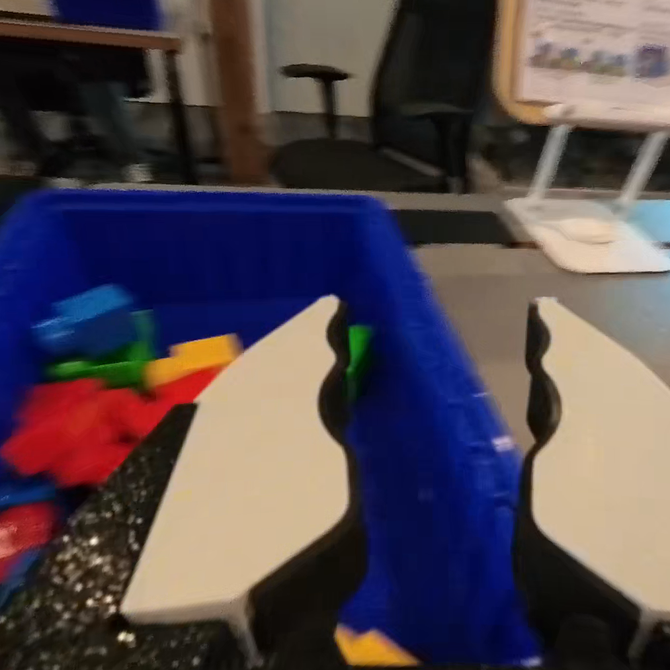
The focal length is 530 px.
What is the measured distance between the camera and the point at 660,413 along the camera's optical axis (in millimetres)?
81

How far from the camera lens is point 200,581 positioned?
69mm

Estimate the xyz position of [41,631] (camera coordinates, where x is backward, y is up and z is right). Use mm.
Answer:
(-67, -33, -31)

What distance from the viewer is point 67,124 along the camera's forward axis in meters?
2.48

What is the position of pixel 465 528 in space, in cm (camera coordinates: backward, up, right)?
(-26.8, -10.1, 7.2)

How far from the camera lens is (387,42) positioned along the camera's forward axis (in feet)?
6.08

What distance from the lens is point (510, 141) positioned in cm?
341.3

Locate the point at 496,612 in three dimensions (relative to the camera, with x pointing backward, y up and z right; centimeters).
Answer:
(-23.2, -12.8, 7.7)

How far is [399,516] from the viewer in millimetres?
329

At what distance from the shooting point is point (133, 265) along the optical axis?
1.621 ft

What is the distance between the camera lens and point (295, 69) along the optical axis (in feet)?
5.68

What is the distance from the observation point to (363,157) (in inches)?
71.20
